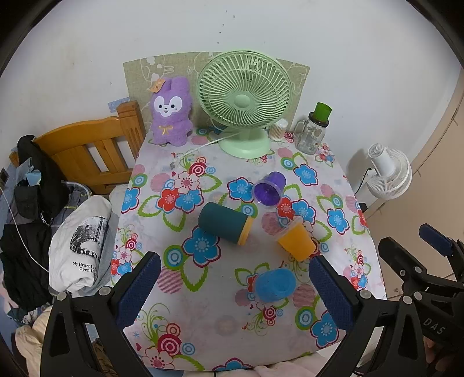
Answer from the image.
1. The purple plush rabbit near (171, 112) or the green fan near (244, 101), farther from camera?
The purple plush rabbit
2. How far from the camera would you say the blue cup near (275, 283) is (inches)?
10.7 inches
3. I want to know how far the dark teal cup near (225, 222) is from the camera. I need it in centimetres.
35.8 centimetres
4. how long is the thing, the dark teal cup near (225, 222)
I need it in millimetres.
108 millimetres
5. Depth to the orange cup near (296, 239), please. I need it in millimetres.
346 millimetres
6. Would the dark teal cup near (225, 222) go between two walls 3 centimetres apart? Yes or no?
No
